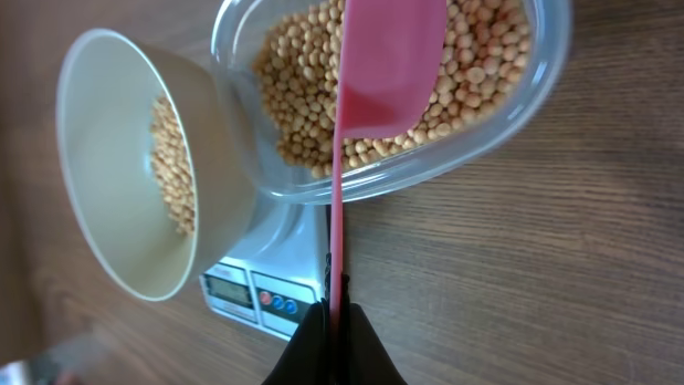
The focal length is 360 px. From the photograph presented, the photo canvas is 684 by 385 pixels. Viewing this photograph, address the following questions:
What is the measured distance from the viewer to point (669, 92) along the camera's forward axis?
0.150 m

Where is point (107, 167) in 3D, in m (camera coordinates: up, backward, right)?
(0.020, -0.281, -0.187)

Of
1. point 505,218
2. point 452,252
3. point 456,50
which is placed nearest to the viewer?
point 456,50

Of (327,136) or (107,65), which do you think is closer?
(327,136)

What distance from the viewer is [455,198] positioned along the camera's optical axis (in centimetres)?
20.8

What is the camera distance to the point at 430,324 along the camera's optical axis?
23.3cm

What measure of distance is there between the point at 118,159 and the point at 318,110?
18.8 centimetres

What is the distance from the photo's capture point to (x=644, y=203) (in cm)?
16.0

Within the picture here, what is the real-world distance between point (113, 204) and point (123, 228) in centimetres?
2.2

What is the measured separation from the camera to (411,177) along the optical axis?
14.9 cm

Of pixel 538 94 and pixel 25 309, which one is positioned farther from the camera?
pixel 25 309

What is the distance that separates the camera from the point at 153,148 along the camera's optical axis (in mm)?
291

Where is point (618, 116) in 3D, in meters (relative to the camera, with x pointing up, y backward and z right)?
(0.034, -0.160, 0.123)

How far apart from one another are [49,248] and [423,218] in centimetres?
76.0

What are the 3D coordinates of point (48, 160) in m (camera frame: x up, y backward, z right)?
(0.053, -0.584, -0.491)

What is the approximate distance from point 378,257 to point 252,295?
124 mm

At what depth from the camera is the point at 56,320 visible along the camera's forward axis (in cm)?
73.0

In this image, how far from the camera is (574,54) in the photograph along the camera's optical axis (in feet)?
0.539

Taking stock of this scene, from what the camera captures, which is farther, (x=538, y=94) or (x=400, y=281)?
(x=400, y=281)

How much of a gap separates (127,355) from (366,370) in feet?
2.058

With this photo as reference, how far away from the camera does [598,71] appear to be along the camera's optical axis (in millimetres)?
161

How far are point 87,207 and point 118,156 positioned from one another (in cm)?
4.5

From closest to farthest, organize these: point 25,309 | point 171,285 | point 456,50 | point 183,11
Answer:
point 456,50, point 171,285, point 183,11, point 25,309
